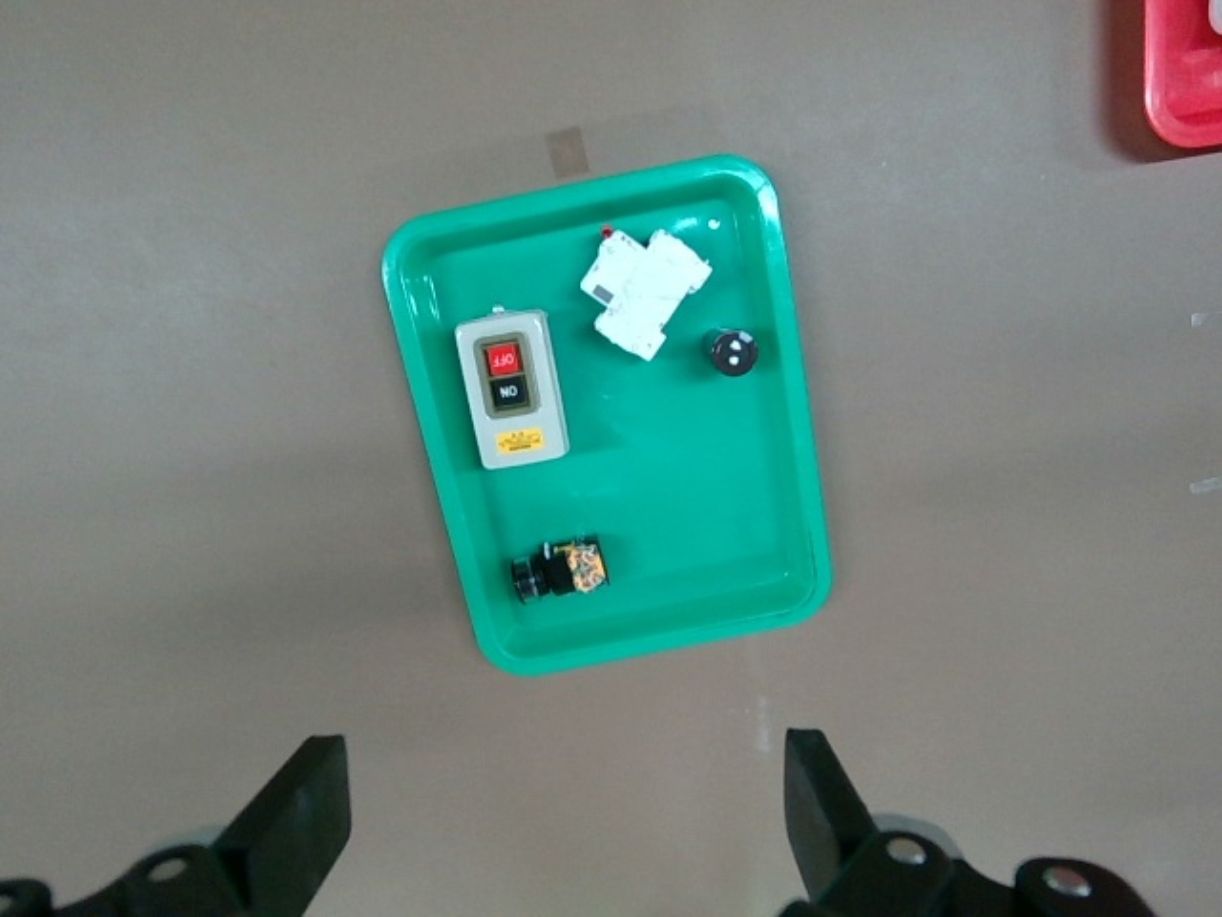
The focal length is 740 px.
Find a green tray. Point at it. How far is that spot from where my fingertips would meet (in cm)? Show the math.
Where the fingertips would meet: at (570, 746), depth: about 16.4 cm
Green tray: at (690, 469), depth: about 54.5 cm
Ahead = object depth - fingertip depth = 54.5 - 16.4 = 38.1 cm
Right of the fingertips: about 6.4 cm
Down from the fingertips: about -6.1 cm
Distance = sqrt(ahead^2 + right^2 + down^2) = sqrt(38.1^2 + 6.4^2 + (-6.1)^2) = 39.1 cm
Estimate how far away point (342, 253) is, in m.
0.506
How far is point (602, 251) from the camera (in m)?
0.478
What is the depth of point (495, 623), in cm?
54.1
